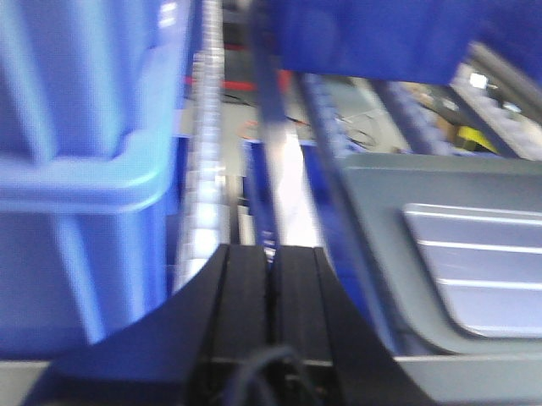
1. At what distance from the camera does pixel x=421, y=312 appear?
12.1 in
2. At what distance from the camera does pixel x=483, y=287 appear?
13.5 in
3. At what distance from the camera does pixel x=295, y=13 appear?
23.9 in
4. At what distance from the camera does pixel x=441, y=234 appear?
15.1 in
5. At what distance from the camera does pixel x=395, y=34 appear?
25.3 in
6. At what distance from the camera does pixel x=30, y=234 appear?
8.1 in
